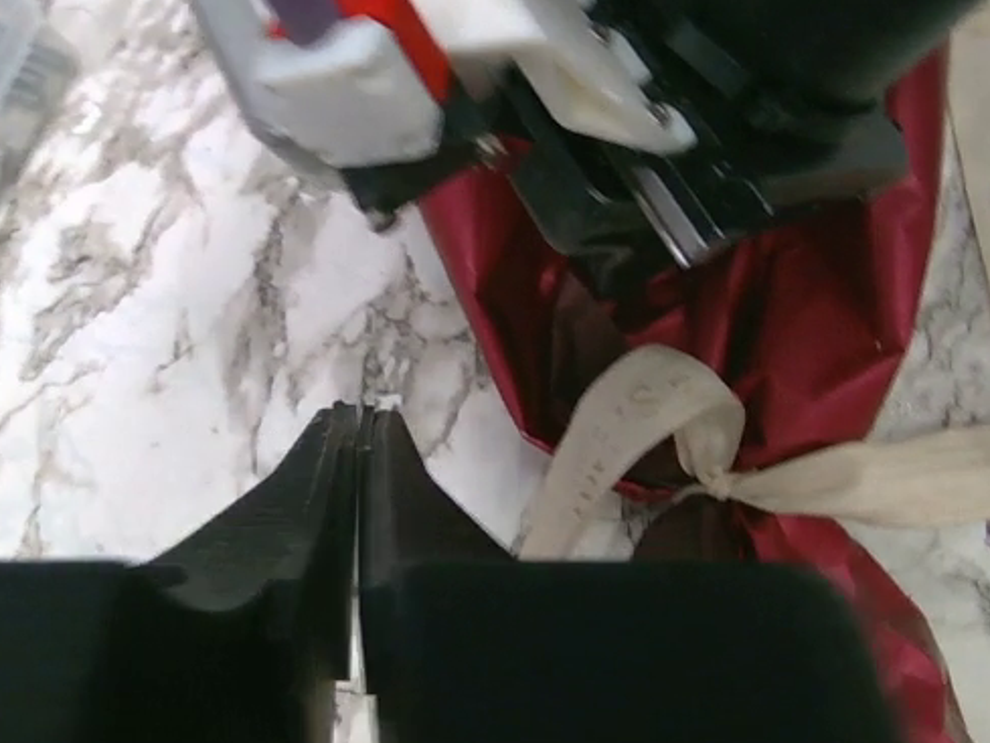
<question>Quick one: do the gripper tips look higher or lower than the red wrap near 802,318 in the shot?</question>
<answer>Lower.</answer>
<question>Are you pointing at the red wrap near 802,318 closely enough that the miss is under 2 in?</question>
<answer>No.</answer>
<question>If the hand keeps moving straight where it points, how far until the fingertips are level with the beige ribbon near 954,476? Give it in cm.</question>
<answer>2.1 cm.</answer>
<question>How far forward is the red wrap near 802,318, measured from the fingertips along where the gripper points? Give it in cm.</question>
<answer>6.8 cm.</answer>
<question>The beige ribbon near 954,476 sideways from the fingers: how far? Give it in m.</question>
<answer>0.153 m to the right.</answer>
